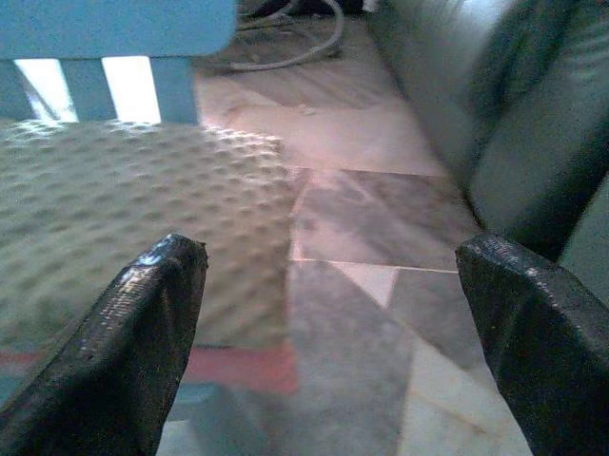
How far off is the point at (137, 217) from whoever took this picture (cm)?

28 cm or so.

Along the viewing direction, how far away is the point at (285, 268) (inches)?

I'd estimate 11 in.

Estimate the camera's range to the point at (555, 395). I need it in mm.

I'd estimate 66 mm.

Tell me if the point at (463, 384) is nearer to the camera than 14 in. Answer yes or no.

no

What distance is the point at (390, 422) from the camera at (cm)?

57 cm.

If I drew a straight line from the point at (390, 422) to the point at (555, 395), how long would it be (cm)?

About 58 cm apart.

